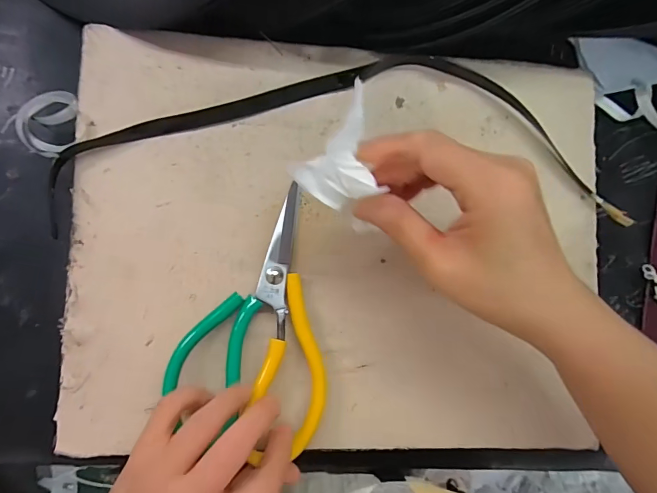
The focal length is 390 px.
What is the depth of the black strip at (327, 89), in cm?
28.6
